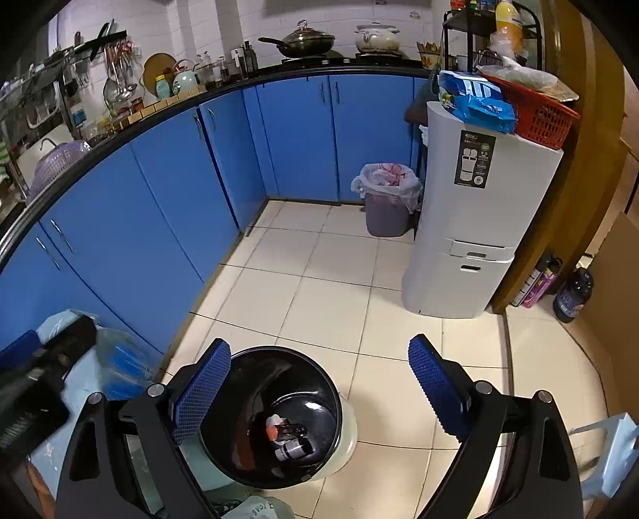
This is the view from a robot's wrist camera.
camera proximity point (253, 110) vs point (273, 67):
Point (253, 110).
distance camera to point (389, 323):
34.2 inches.
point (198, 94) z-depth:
28.5 inches.
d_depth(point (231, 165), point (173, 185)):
11.7 inches.
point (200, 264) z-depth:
38.5 inches.
